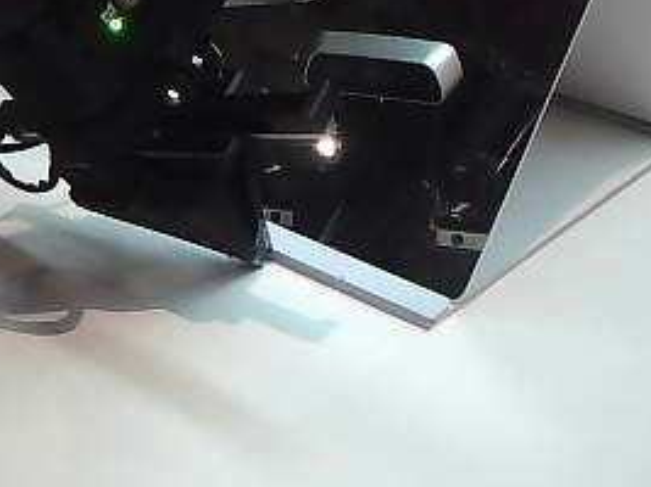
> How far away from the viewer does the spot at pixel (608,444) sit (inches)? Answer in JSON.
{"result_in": 15}
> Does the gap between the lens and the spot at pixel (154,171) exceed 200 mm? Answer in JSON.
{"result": true}
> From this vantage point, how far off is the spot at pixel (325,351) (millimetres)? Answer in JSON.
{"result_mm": 412}
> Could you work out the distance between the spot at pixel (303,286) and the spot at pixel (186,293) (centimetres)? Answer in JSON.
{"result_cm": 5}
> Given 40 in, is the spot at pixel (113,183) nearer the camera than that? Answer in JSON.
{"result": true}
